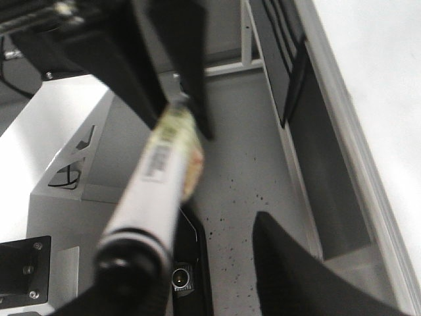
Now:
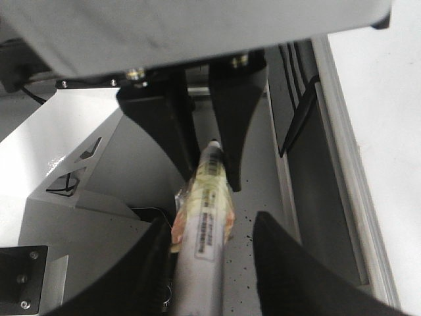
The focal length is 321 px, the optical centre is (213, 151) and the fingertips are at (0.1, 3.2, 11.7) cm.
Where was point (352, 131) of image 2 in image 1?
[342, 79]
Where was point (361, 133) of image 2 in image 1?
[351, 80]
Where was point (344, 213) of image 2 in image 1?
[349, 176]
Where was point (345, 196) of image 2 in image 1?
[345, 154]
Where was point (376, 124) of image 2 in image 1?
[366, 68]
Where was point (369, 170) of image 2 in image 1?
[364, 119]
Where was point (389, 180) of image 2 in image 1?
[385, 126]
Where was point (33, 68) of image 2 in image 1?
out of view
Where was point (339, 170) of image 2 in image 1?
[336, 127]
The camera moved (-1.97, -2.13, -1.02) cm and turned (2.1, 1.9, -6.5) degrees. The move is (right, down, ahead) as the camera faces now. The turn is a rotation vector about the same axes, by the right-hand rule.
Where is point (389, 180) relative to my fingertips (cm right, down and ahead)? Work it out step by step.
In image 1: (385, 126)
Lens distortion: small
With the camera's turn undone = (385, 126) rotated by (-2.1, -1.9, 6.5) degrees = (372, 157)
Disparity in y = 157 - 180 = -23 px
Pixels from centre = 157 - 151 = 6 px
Depth = (focal length · move down - pixels from centre · move ahead) / disparity = (321 · (-2.13) - 6 · (-1.02)) / (-23) = (-683.73 - (-6.12)) / (-23) = -677.61 / (-23) = 29.5 cm
Right of the camera ≈ 16.0 cm
Down from the camera ≈ 2.6 cm
Offset = (right, down, depth) - fingertips = (16.0, 2.6, 29.5) - (0.1, 3.2, 11.7) = (15.9, -0.6, 17.8) cm
If I closed now, would that point be between the fingertips? no
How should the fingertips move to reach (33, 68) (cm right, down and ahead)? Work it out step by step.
In image 1: out of view, so can't triangulate
Estimated depth ≈ 14.7 cm
Right of the camera = (x - centre x) · depth / focal length = (33 - 213) · 14.7 / 321 = -8.2 cm
Down from the camera = (y - centre y) · depth / focal length = (68 - 151) · 14.7 / 321 = -3.8 cm
Offset = (right, down, depth) - fingertips = (-8.2, -3.8, 14.7) - (0.1, 3.2, 11.7) = (-8.3, -7.0, 3.0) cm
If I closed now, would that point be between the fingertips? no
